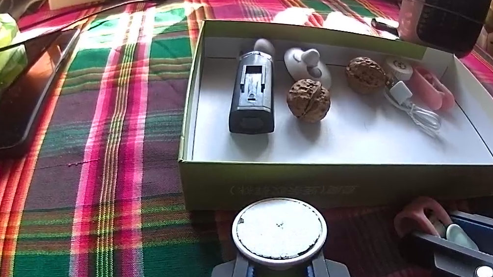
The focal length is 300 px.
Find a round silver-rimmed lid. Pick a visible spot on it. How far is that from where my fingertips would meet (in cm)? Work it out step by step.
Where the fingertips would meet: pixel (277, 239), depth ≈ 13.1 cm
Round silver-rimmed lid: pixel (279, 229), depth ≈ 10.4 cm
Forward = object depth - fingertip depth = 10.4 - 13.1 = -2.7 cm
Right of the fingertips ≈ 0.1 cm
Down from the fingertips ≈ -1.1 cm
Distance = sqrt(forward^2 + right^2 + down^2) = sqrt((-2.7)^2 + 0.1^2 + (-1.1)^2) = 2.9 cm
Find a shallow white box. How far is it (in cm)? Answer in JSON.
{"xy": [328, 188], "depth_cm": 14.0}
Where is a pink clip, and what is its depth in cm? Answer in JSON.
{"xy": [433, 88], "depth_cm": 22.9}
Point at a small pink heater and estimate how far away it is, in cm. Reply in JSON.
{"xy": [446, 0], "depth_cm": 27.0}
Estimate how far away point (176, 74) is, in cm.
21.5
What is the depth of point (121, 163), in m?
0.155
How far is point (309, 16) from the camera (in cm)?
33.0
